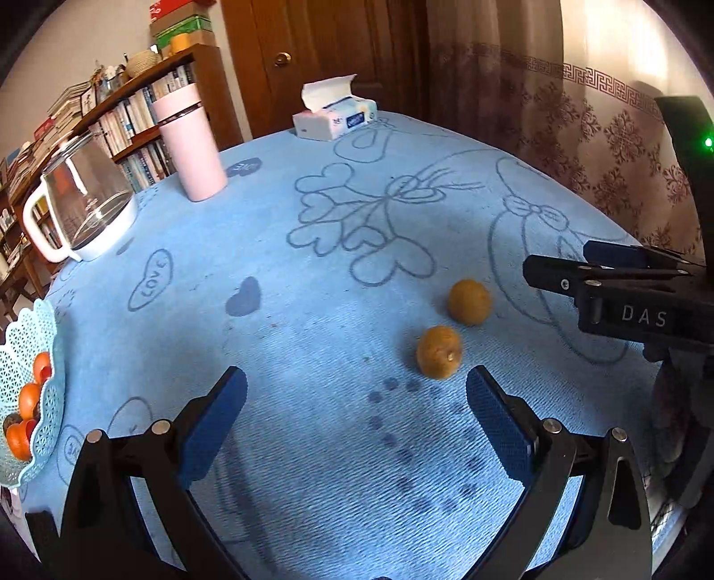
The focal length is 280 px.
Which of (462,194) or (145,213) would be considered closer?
(462,194)

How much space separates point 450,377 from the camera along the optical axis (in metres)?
0.14

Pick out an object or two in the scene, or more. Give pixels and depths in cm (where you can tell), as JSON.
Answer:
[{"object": "glass kettle", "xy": [85, 210]}, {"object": "tissue box", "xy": [335, 119], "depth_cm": 37.5}, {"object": "pale blue lattice basket", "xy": [40, 428]}, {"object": "pink flask", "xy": [190, 143], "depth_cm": 26.1}, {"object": "blue tabletop", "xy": [313, 250], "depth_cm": 21.7}]

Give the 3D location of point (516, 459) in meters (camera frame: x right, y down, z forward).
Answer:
(0.051, 0.052, 0.063)

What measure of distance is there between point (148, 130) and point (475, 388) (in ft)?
4.22

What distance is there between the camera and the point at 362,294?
182 millimetres

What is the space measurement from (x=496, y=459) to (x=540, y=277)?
0.321 ft

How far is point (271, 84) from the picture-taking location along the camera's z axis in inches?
33.92

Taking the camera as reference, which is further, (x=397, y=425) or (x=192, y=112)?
(x=192, y=112)

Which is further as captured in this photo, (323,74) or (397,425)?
(323,74)

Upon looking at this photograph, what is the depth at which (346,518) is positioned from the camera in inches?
3.58

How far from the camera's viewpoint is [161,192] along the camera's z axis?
0.37m

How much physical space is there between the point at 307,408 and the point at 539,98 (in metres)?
0.97

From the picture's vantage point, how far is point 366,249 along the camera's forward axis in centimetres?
21.1

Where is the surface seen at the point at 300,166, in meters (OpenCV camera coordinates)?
(-0.071, -0.166, 0.331)

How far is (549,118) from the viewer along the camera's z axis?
0.55 meters

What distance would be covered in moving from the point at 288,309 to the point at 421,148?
29.9cm

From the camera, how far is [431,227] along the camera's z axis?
0.722 feet
